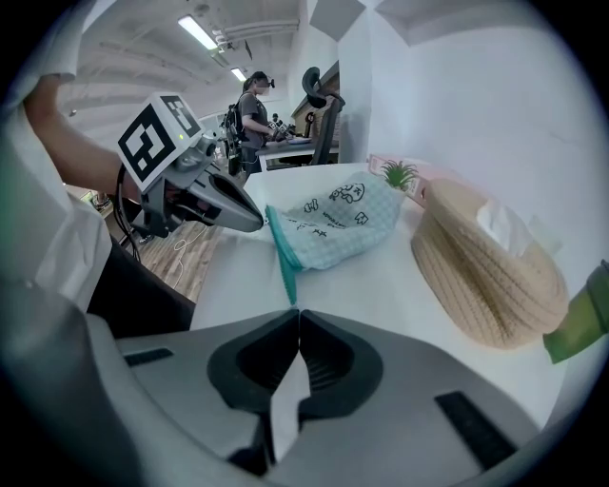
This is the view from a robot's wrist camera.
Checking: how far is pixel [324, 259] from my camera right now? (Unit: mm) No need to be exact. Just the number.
160
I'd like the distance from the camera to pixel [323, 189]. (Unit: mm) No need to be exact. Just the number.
335
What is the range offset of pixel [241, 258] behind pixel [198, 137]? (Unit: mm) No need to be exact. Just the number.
66
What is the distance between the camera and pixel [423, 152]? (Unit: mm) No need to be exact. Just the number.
444
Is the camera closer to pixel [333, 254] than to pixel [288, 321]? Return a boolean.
False
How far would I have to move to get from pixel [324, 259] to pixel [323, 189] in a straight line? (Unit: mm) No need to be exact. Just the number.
227
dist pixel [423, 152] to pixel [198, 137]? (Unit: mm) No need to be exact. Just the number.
749
